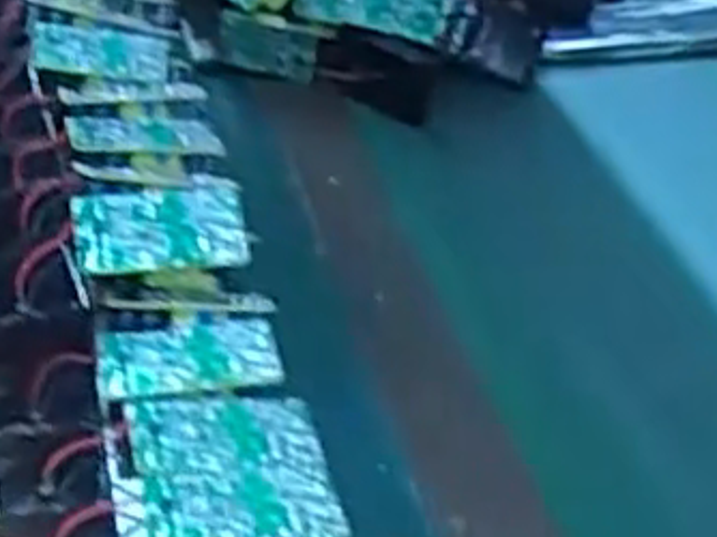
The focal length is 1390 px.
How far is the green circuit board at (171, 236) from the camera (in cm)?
53.3
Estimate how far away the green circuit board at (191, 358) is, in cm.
50.4
